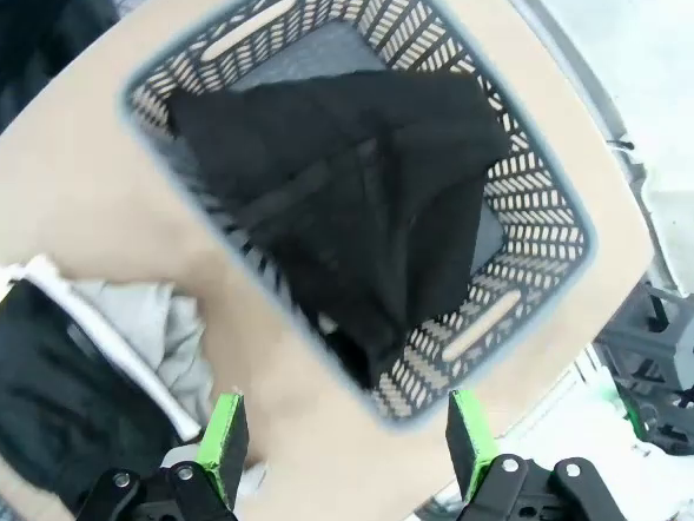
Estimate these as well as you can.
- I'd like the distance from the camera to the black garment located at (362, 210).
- 0.250m.
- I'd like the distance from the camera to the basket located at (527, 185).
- 0.327m.
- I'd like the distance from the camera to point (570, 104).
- 0.426m.
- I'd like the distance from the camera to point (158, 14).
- 0.330m.
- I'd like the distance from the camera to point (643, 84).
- 1.158m.
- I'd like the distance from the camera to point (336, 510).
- 0.409m.
